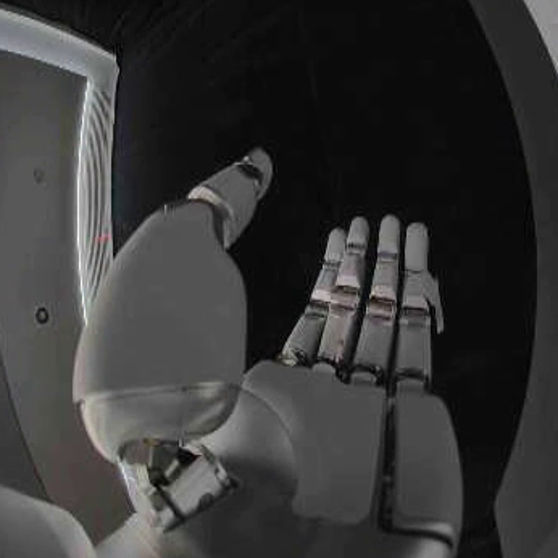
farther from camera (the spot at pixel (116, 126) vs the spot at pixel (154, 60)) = spot at pixel (116, 126)
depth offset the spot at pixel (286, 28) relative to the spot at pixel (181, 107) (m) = -0.22
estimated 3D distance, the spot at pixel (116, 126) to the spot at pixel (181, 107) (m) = 0.68
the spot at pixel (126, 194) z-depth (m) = 0.95
